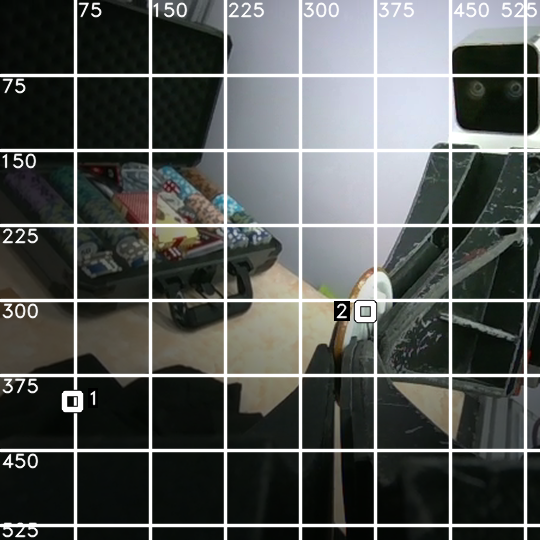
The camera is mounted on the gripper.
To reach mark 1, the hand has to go left.
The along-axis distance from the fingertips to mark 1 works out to 11 cm.
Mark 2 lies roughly 2 cm from the fingertips.
